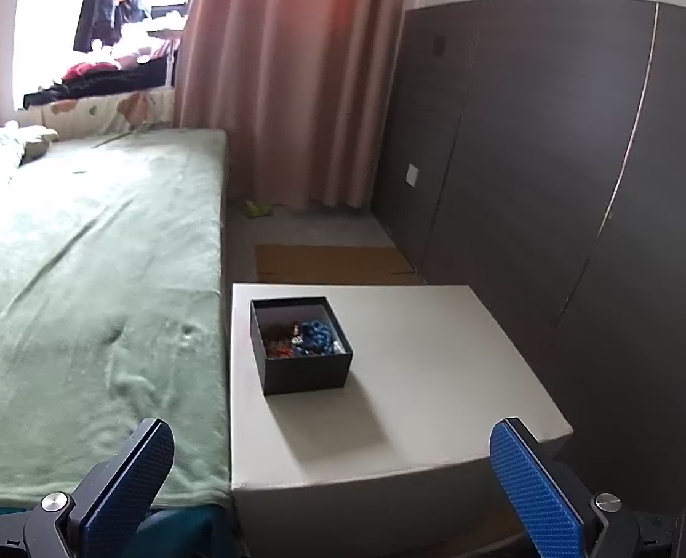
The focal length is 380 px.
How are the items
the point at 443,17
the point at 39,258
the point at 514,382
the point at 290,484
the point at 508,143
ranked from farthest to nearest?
1. the point at 443,17
2. the point at 508,143
3. the point at 39,258
4. the point at 514,382
5. the point at 290,484

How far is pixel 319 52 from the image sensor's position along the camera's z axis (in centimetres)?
152.1

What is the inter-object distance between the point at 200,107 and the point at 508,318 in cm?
161.7

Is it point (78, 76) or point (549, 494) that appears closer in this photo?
point (549, 494)

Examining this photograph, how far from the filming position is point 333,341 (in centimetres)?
47.0

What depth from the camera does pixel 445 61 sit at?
4.348 ft

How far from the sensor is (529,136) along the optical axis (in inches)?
37.13

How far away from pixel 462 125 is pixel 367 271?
0.714m

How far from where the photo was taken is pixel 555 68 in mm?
801

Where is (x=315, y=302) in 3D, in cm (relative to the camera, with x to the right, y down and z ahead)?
(-3.8, 3.2, 51.5)

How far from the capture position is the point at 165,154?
4.074ft

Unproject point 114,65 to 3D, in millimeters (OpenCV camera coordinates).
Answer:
(-1280, -1257, 1625)

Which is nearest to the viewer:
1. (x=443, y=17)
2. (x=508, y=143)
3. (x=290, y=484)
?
(x=290, y=484)

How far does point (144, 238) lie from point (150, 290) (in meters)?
0.203

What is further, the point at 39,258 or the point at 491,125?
the point at 491,125

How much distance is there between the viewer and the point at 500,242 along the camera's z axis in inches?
43.21

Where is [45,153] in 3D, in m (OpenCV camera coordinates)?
(-1.326, -0.602, 1.251)

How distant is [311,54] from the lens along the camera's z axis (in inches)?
60.10

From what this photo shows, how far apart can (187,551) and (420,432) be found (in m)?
0.289

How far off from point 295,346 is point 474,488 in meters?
0.306

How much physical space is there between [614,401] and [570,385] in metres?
0.149

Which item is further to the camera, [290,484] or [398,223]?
[398,223]

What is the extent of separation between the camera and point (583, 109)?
737mm
